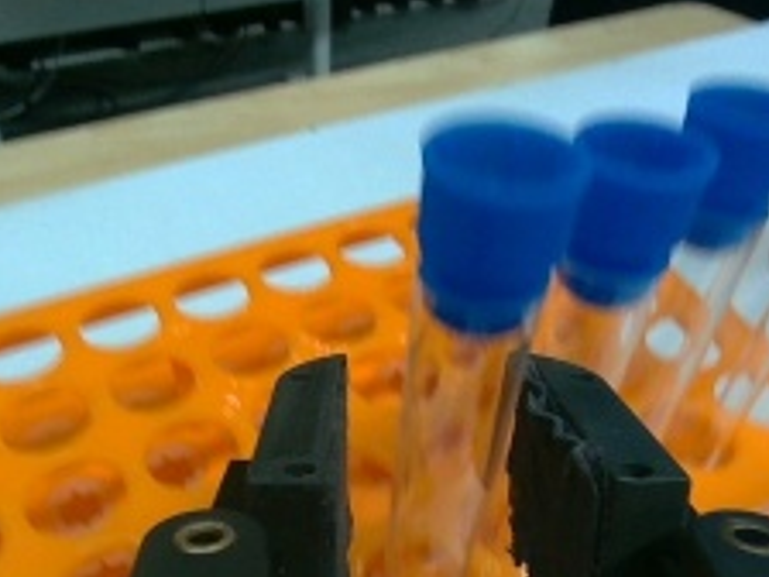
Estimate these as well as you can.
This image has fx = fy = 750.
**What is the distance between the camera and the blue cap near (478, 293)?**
I'd estimate 7.1 centimeters.

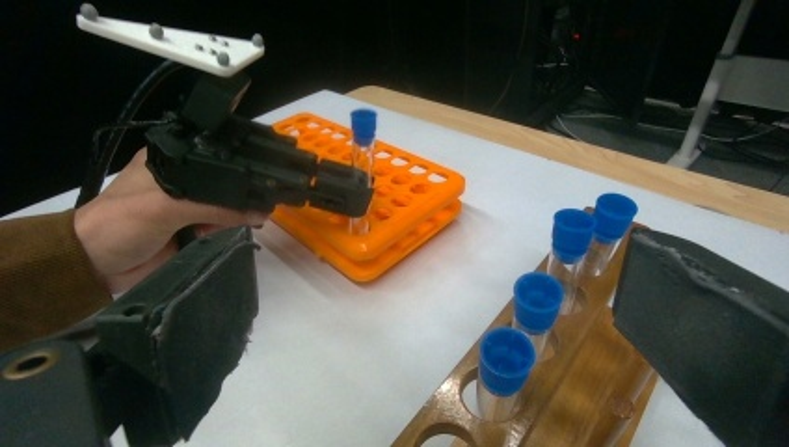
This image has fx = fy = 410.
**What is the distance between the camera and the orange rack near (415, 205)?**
I'd estimate 31.1 centimeters.

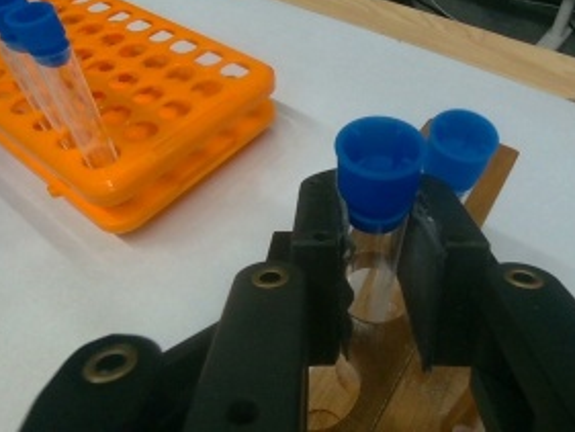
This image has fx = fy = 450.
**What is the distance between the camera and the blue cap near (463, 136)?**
I'd estimate 8.9 centimeters.

